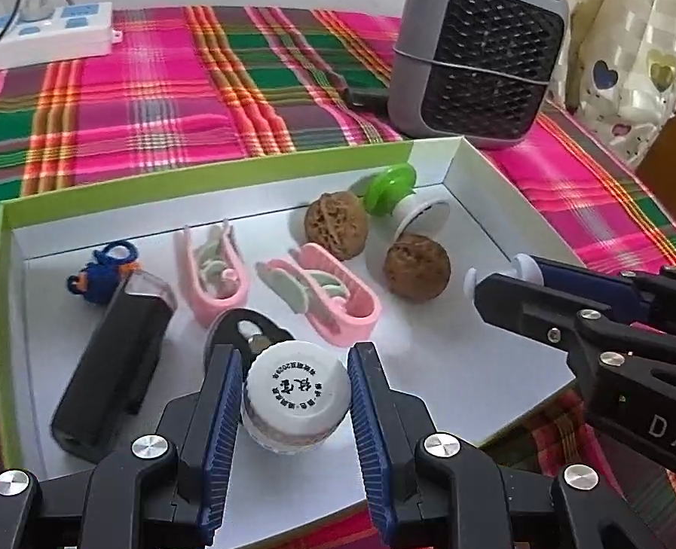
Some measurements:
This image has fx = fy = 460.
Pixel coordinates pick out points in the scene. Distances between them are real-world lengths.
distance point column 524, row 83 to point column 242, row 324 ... 9.6 in.
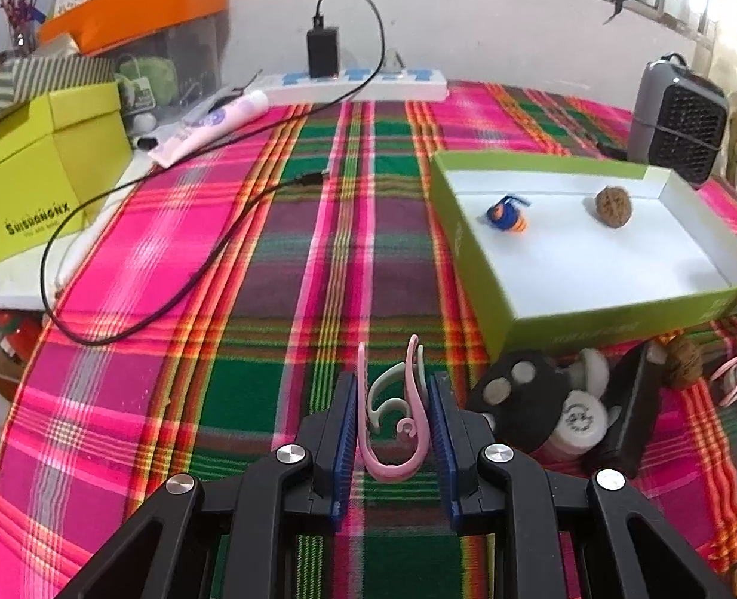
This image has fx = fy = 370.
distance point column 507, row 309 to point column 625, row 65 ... 26.9 in.
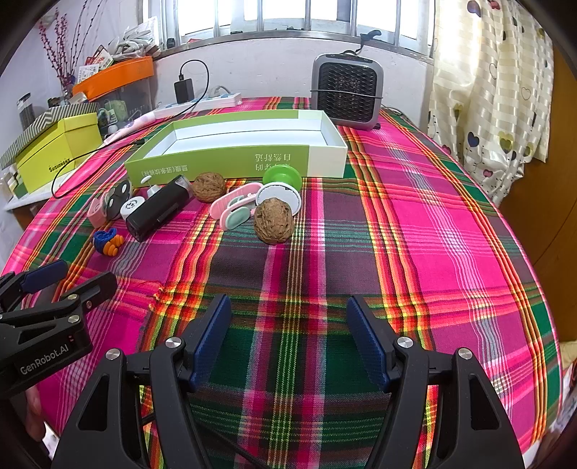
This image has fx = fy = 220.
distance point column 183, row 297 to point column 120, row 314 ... 2.0 in.
